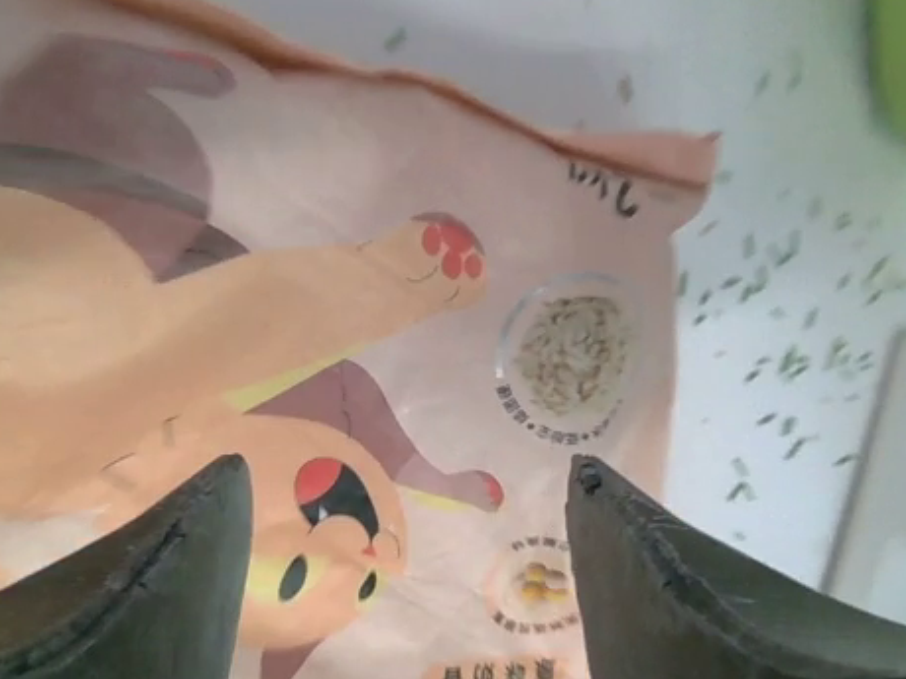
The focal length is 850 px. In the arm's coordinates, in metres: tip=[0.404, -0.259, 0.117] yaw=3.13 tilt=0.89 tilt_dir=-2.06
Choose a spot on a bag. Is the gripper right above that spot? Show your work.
Bag: at (223, 245)
Where the gripper would land: (246, 405)
Gap right in the image ≈ -0.007 m
Gap up in the image ≈ 0.042 m
Image right, in the arm's axes = (cos(yaw), sin(yaw)) = (cos(3.13), sin(3.13)) = (-1.000, 0.012)
Image up, in the arm's axes = (-sin(yaw), cos(yaw)) = (-0.012, -1.000)
Move = gap right × image right + gap up × image up = -0.007 × (-1.000, 0.012) + 0.042 × (-0.012, -1.000) = (0.006, -0.042) m
Target = tip + move = (0.404, -0.259) + (0.006, -0.042) = (0.410, -0.301) m
Distance to move = √(0.006² + (-0.042)²) = 0.042 m
Lined up (within 0.02 m)? 0.042 ≥ 0.02, so no
